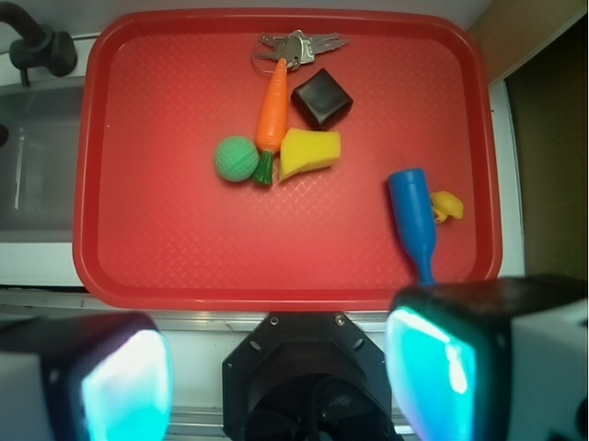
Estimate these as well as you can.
How far is it from the surface at x=110, y=304 over to the surface at x=320, y=161 in millimeters?
238 millimeters

Can you tell how far the surface at x=21, y=56 is from the camera in millimeters?
275 millimeters

Find the depth of the surface at x=320, y=161. I need it in millimeters.
284 millimeters

Are the camera and the surface at x=305, y=136 separated by more than 200 millimeters?
Yes

For this image, determine the depth of the surface at x=202, y=419. I need it in millimeters.
285 millimeters

Work out how far the surface at x=225, y=153 is from the camera's viewpoint. I need it in millimeters.
277 millimeters

Between the surface at x=202, y=419 and the surface at x=305, y=136, how far is it in millimeters?
290 millimeters

